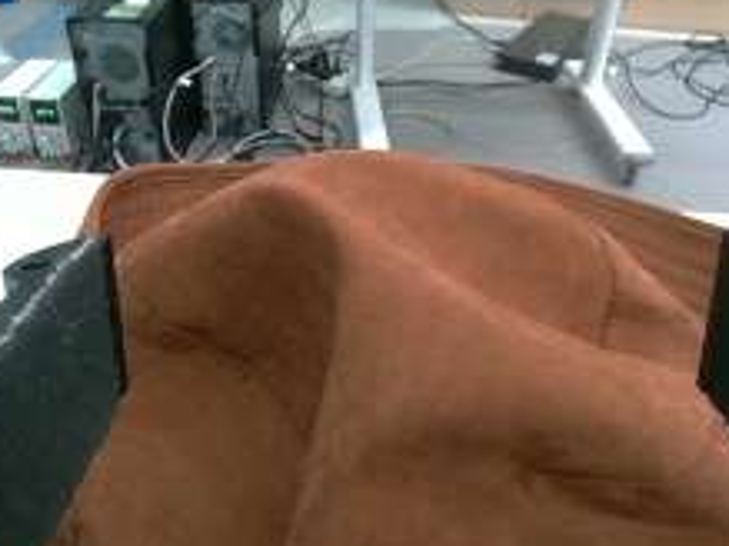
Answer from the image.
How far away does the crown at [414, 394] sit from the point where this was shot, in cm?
14 centimeters or so.

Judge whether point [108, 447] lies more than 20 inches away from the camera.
No.

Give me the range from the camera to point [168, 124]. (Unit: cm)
Approximately 152 centimeters.

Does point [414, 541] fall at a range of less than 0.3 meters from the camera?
Yes.

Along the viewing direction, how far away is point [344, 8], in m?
It's about 2.48 meters away.

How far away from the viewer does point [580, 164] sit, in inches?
67 inches from the camera.

